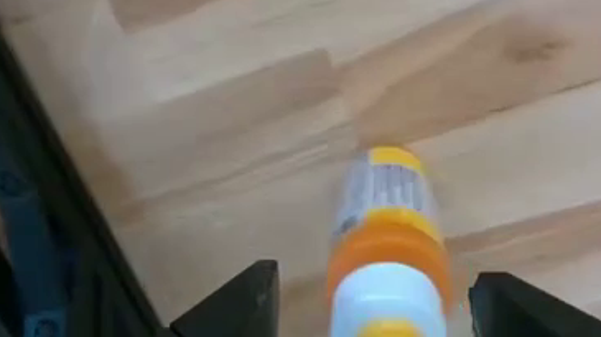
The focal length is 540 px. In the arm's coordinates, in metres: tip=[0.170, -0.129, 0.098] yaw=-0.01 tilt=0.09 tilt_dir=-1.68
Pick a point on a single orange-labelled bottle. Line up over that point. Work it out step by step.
Single orange-labelled bottle: pixel (386, 245)
Where the gripper would land: (377, 251)
Gap right in the image ≈ 0.002 m
Gap up in the image ≈ -0.002 m
Image right, in the arm's axes = (cos(yaw), sin(yaw)) = (cos(-0.01), sin(-0.01)) = (1.000, -0.010)
Image up, in the arm's axes = (-sin(yaw), cos(yaw)) = (0.010, 1.000)
Move = gap right × image right + gap up × image up = 0.002 × (1.000, -0.010) + (-0.002) × (0.010, 1.000) = (0.002, -0.002) m
Target = tip + move = (0.170, -0.129) + (0.002, -0.002) = (0.172, -0.131) m
Distance to move = √(0.002² + (-0.002)²) = 0.003 m
Already lined up (within 0.02 m)? 0.003 < 0.02, so yes
